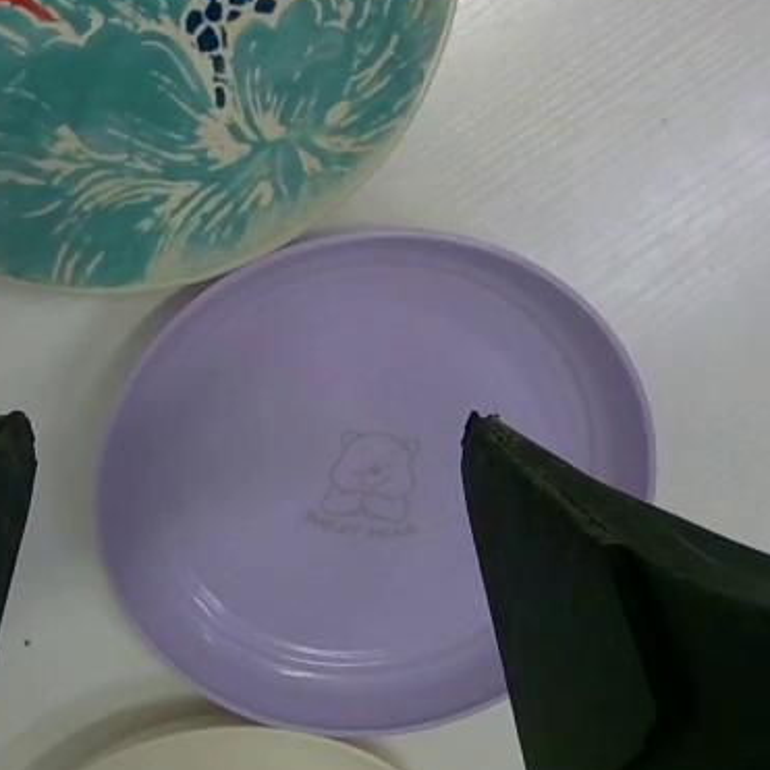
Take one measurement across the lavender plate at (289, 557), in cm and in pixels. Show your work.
Real size ≈ 19.9 cm
Edge pixels: (202, 687), (521, 260)
Apparent size = √((521 - 202)² + (687 - 260)²) = 533 px
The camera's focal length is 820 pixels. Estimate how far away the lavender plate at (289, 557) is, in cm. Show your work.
Depth = focal length × real size / apparent size = 820 × 19.9 / 533 = 30.6 cm
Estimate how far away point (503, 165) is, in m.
0.276
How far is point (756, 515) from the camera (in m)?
0.325
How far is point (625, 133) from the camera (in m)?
0.275
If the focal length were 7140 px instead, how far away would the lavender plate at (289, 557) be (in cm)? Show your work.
Depth = focal length × real size / apparent size = 7140 × 19.9 / 533 = 266.6 cm
